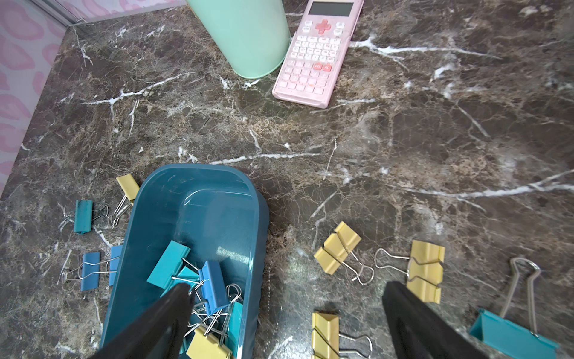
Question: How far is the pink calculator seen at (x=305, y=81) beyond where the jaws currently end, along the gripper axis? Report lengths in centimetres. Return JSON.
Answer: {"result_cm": 23.3}

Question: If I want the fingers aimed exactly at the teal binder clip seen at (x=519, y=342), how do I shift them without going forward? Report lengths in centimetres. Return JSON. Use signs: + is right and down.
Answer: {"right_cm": 19.6, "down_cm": 10.0}

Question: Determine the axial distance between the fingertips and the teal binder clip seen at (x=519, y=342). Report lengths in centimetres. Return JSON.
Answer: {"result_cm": 3.3}

